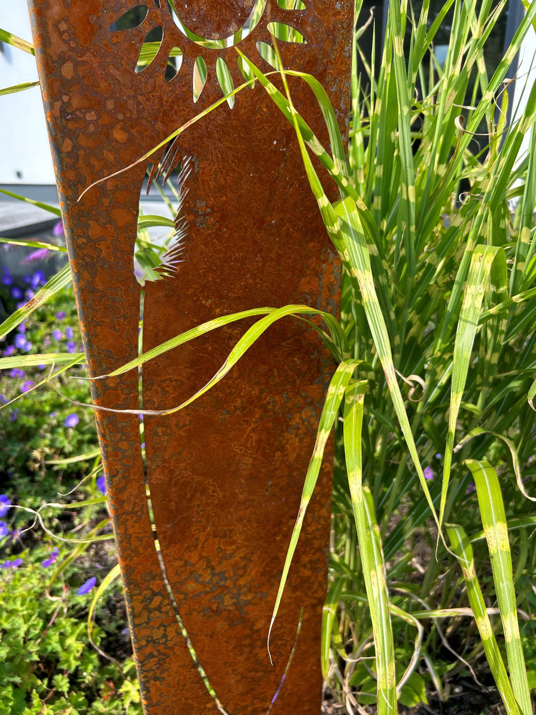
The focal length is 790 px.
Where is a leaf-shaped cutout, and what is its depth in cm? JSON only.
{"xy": [225, 79], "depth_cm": 80.8}
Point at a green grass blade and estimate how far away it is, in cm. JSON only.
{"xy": [313, 467], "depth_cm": 65.3}
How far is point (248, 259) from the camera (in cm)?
71.0
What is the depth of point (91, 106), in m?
0.62
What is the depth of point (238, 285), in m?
0.72
